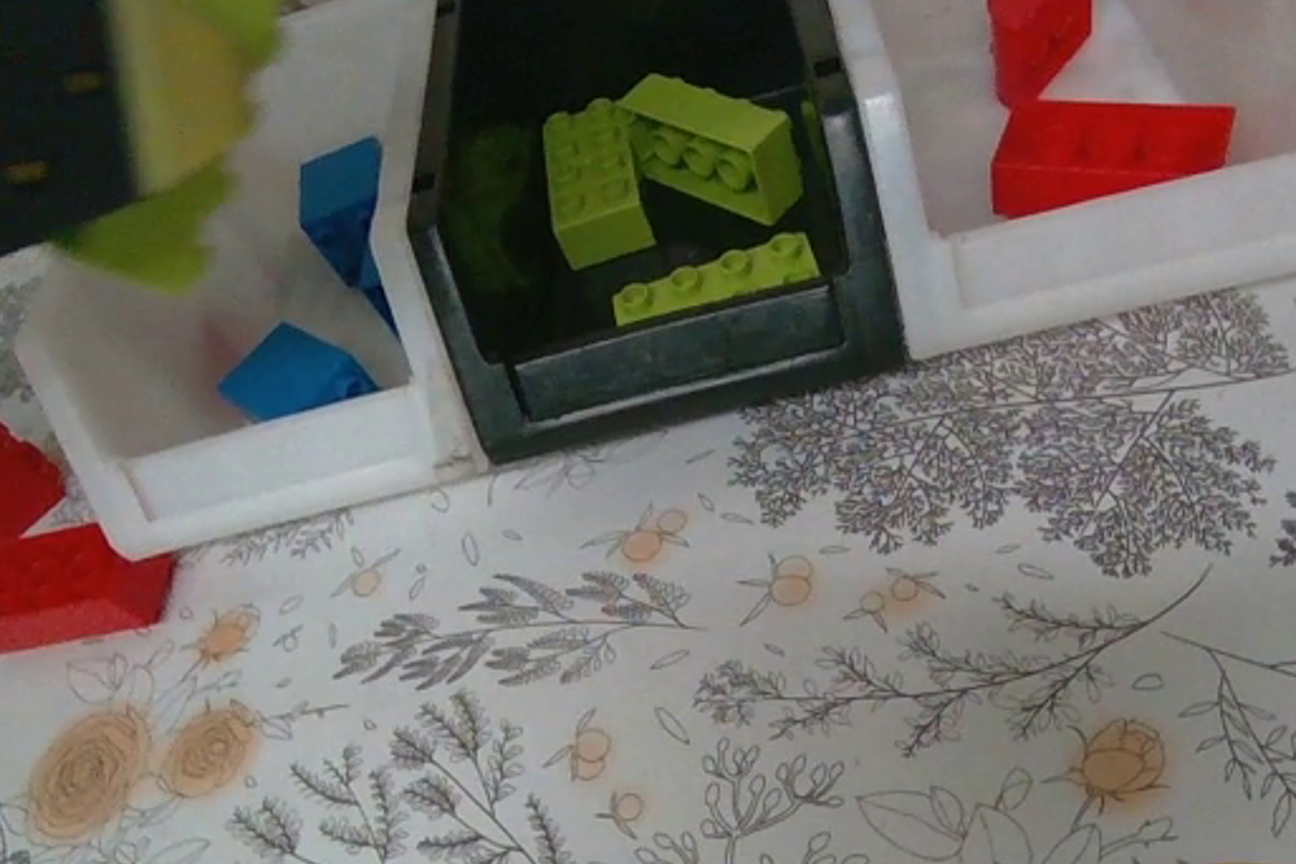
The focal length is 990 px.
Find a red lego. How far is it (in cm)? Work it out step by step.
Pixel: (1062, 155)
Edges: (994, 159), (1224, 159)
Apparent size = 1224 - 994 = 230 px
Actual size ≈ 6.3 cm
Distance from the camera = focal length * actual size / apparent size = 990 * 6.3 / 230 = 27.1 cm
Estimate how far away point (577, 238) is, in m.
0.337
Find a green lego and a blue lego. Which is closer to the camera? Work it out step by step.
Green lego: pixel (726, 150), depth ≈ 32.5 cm
Blue lego: pixel (337, 180), depth ≈ 36.1 cm
Compare the depths: 32.5 < 36.1
Closer: green lego
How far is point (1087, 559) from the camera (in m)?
0.249
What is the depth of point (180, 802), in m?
0.278
